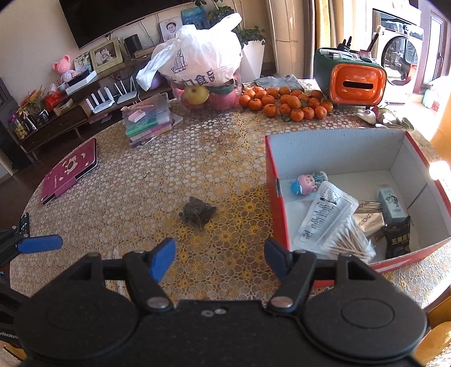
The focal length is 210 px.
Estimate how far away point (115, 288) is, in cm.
31.2
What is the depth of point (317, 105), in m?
0.480
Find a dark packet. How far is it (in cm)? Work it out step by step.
Location: (198, 213)
Endpoints: (191, 225), (203, 201)
Span in pixels = √((203 - 191)² + (225 - 201)²) = 27 px
Actual span ≈ 4.7 cm
Distance from the camera = focal length · actual span / span in pixels = 210 · 4.7 / 27 = 36.6 cm
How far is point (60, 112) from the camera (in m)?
1.508
